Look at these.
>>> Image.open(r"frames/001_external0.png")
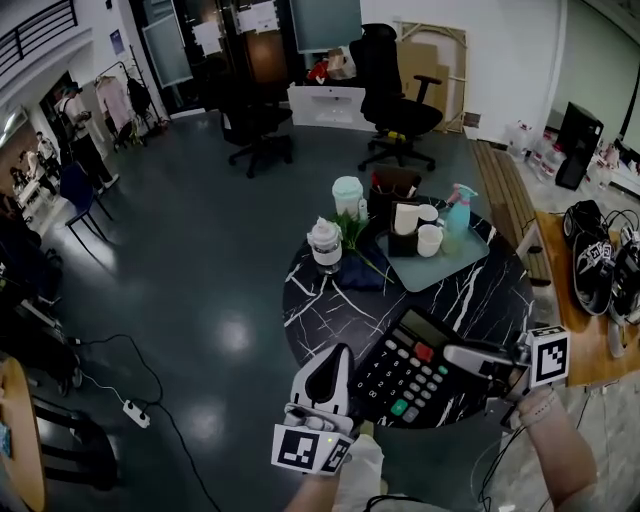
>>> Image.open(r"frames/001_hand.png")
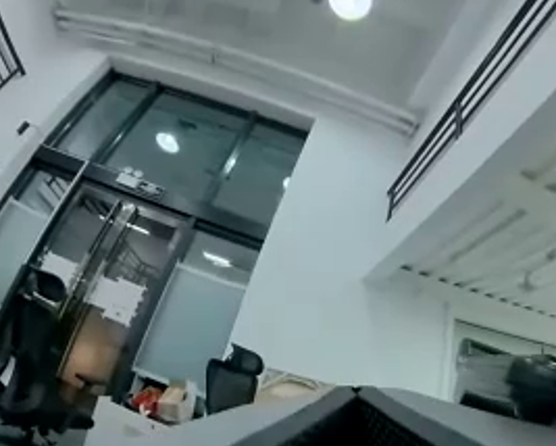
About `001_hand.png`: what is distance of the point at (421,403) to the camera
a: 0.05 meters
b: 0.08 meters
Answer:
b
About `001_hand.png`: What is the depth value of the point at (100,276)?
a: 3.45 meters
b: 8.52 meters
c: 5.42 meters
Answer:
a
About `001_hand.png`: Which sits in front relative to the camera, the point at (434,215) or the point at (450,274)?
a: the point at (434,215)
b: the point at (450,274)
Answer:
a
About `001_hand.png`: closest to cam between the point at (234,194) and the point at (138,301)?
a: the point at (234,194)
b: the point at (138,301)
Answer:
b
